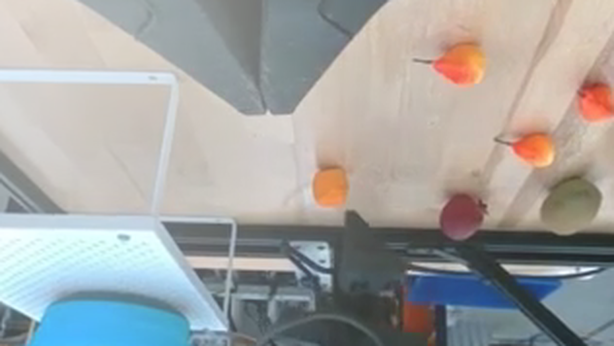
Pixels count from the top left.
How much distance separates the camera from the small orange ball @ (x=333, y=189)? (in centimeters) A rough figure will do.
63 cm
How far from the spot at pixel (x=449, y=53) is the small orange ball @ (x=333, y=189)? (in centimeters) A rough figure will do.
22 cm
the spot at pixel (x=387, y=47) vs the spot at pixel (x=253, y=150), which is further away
the spot at pixel (x=253, y=150)
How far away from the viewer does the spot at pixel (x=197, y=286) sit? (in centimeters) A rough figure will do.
57 cm
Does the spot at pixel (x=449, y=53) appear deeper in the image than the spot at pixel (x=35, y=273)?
no
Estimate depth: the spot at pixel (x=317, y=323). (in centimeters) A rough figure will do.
54 cm
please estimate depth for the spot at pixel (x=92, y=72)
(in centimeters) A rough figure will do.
51 cm
